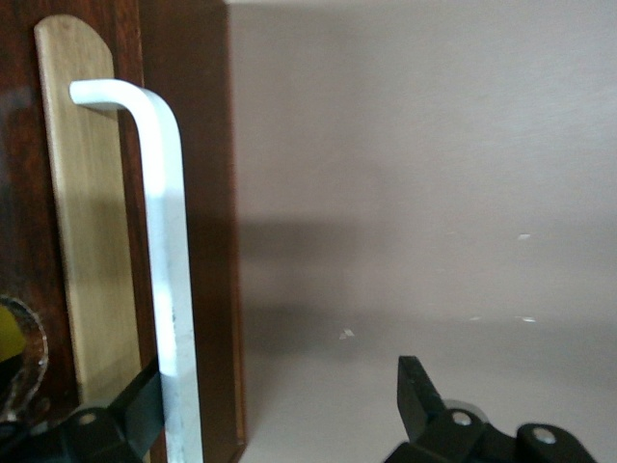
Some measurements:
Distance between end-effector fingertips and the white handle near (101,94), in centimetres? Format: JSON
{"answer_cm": 13.1}
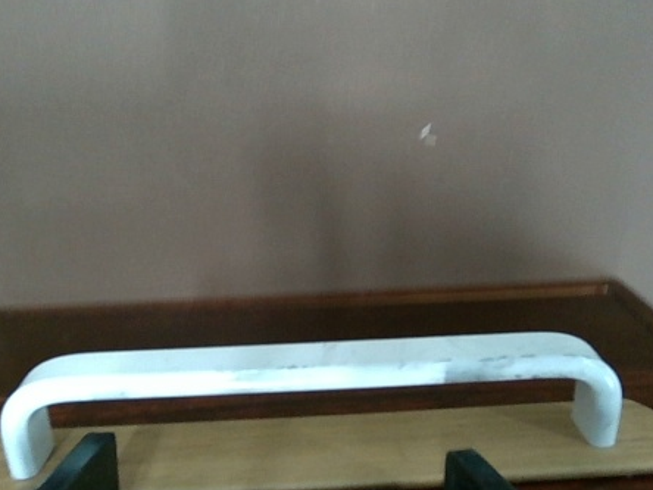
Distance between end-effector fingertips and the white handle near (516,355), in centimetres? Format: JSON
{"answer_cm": 7.3}
